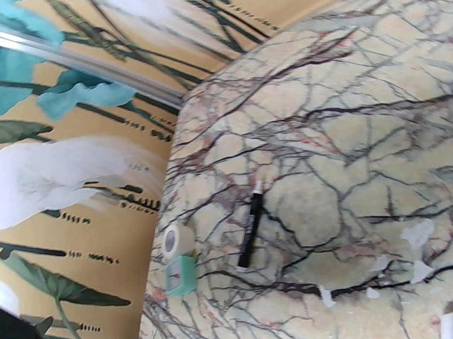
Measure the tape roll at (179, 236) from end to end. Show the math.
Actual span: about 5.9 cm
Endpoints: (177, 257), (179, 224)
Apparent span = sqrt((179 - 177)^2 + (257 - 224)^2) = 33 px
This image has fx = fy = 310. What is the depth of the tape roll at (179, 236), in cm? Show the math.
Depth = focal length * actual span / apparent span = 310 * 5.9 / 33 = 55.4 cm
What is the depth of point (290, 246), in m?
0.365
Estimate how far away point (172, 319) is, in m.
0.556
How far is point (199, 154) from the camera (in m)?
0.628
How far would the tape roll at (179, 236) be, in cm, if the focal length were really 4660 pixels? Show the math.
Depth = focal length * actual span / apparent span = 4660 * 5.9 / 33 = 833.2 cm
